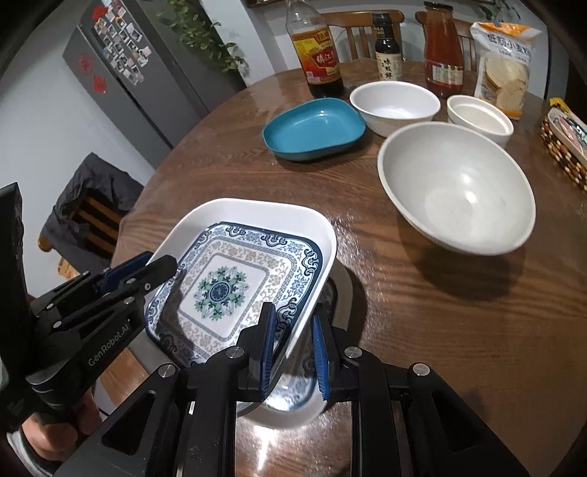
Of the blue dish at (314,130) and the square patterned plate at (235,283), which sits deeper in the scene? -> Probably the blue dish.
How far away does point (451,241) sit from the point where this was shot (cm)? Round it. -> Close to 11 cm.
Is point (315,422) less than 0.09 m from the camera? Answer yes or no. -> No.
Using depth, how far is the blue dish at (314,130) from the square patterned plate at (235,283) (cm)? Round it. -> Around 25 cm, point to point.
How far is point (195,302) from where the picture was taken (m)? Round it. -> 0.14 m or so.
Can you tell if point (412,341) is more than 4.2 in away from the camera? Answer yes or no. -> Yes.
